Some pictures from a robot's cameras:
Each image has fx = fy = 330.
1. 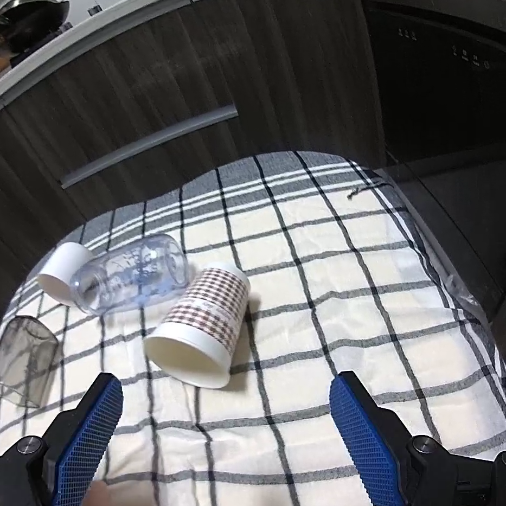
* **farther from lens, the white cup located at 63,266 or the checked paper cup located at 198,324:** The white cup.
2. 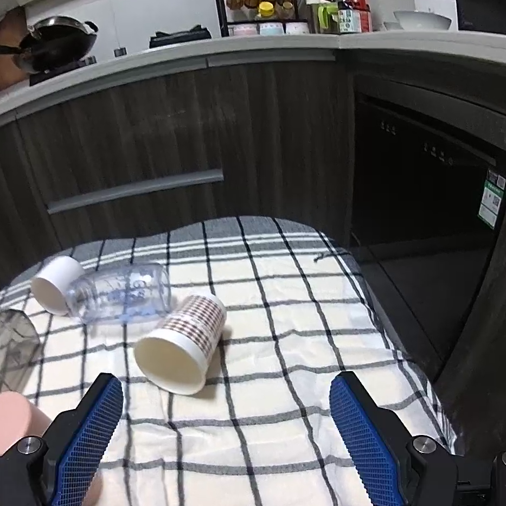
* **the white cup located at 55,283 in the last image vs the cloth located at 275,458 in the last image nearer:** The cloth.
